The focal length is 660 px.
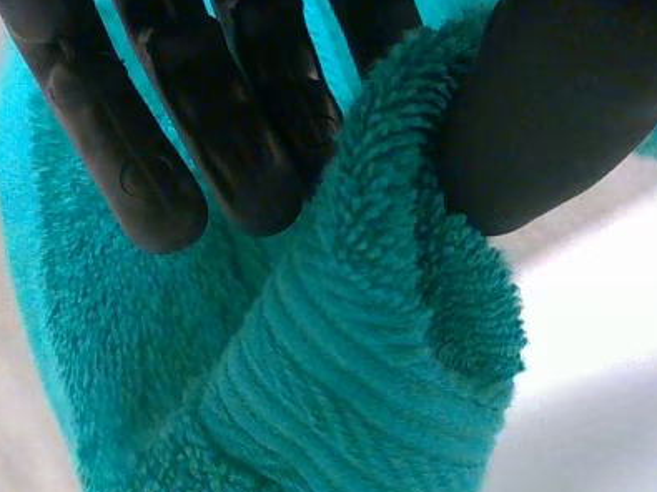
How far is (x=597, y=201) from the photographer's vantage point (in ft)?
2.405

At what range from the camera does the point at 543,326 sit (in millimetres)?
558

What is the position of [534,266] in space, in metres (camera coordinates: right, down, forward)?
(0.226, 0.023, 0.714)

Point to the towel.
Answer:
(351, 419)

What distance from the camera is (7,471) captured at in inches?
24.95

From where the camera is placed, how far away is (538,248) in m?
0.721

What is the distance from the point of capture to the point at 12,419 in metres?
0.631

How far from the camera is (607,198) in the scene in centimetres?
73.5

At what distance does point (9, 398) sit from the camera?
0.629 metres

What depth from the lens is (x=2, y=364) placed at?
24.67 inches
